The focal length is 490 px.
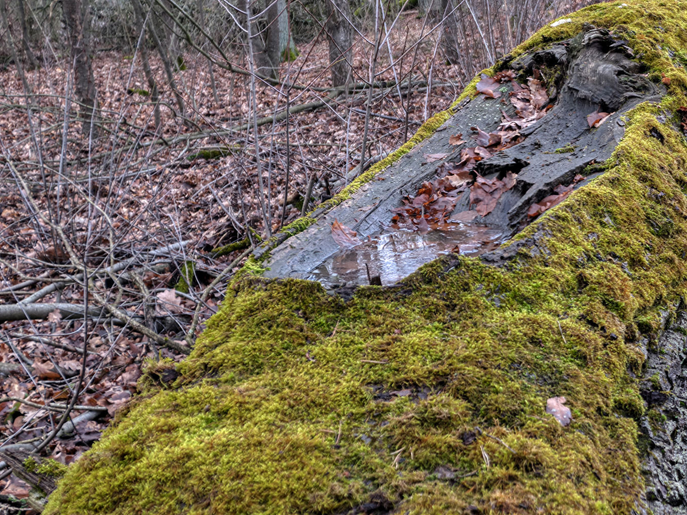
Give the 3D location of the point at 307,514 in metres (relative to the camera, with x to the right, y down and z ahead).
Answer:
(-0.09, 0.64, 1.21)

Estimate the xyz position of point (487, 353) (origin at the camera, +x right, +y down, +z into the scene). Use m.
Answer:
(0.47, 0.31, 1.56)

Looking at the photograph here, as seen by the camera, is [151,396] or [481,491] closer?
[481,491]

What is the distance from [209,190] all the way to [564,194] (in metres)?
5.55

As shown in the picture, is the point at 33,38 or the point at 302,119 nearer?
the point at 302,119

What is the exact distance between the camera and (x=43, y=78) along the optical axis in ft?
42.4

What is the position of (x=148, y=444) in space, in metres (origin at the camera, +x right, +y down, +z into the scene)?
(-0.57, 0.55, 1.46)

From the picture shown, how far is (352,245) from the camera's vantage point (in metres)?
2.42

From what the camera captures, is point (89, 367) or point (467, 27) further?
point (467, 27)

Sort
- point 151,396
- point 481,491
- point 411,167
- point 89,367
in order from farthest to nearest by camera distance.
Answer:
point 89,367 → point 411,167 → point 151,396 → point 481,491

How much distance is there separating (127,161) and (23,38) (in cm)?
933

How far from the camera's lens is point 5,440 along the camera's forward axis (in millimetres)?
3023

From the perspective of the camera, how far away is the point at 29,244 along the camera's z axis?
6.14 meters

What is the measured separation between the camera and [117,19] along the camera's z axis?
15533mm

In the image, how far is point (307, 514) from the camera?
1208 mm

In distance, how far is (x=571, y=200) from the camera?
219 centimetres

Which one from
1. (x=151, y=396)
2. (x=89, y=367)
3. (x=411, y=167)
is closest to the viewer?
(x=151, y=396)

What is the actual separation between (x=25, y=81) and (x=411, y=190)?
394 inches

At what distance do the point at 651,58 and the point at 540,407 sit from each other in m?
2.84

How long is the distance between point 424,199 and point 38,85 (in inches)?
354

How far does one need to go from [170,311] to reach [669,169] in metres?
3.81

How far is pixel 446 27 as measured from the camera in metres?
6.93

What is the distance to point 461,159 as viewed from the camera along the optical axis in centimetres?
302
